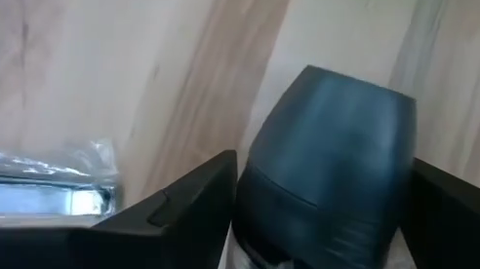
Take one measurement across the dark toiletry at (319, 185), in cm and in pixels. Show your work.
Real size ≈ 4.4 cm
Endpoints: (246, 165), (401, 207)
Size in the image = √((401 - 246)² + (207 - 165)²) = 161 px
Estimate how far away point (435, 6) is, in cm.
11.0
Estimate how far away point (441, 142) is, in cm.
10.9
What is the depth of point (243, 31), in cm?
11.8
